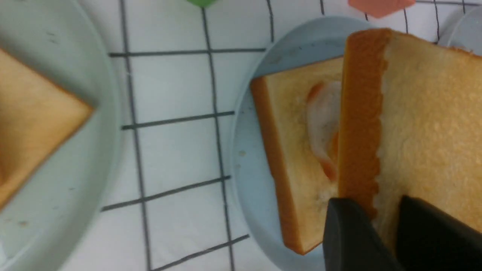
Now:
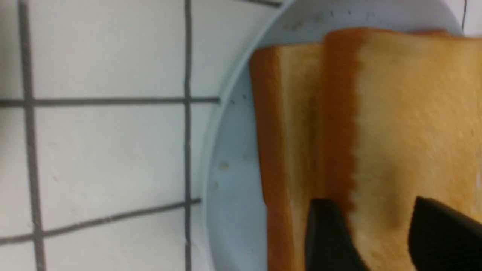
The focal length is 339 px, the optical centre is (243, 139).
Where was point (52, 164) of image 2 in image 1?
[147, 158]
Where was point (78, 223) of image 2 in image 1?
[163, 192]
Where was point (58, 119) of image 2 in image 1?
[148, 133]
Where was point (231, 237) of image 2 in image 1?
[252, 199]
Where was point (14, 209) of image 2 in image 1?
[131, 185]
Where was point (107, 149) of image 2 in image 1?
[174, 148]
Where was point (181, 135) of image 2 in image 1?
[214, 136]
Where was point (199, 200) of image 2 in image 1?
[229, 176]
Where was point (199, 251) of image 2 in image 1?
[233, 209]
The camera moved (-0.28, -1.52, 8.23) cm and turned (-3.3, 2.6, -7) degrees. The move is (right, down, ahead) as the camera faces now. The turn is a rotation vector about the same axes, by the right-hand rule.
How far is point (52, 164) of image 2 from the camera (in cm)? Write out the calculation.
Match in image 1: (147, 158)
Lens distortion: small
Corrected for the turn = (147, 158) rotated by (3.3, -2.6, 7) degrees = (130, 126)
Shift in x = 130 - 52 = 78 px
Pixels from centre = 130 - 243 = -113 px
Depth = (focal length * move right - pixels from centre * move ahead) / shift = (339 * (-0.28) - (-113) * 8.23) / 78 = (-94.92 - (-929.99)) / 78 = 835.07 / 78 = 10.7 cm
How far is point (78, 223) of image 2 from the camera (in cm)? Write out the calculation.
Match in image 1: (163, 192)
Lens distortion: small
Corrected for the turn = (163, 192) rotated by (3.3, -2.6, 7) degrees = (142, 162)
Shift in x = 142 - 78 = 64 px
Pixels from centre = 142 - 243 = -101 px
Depth = (focal length * move right - pixels from centre * move ahead) / shift = (339 * (-0.28) - (-101) * 8.23) / 64 = (-94.92 - (-831.23)) / 64 = 736.31 / 64 = 11.5 cm
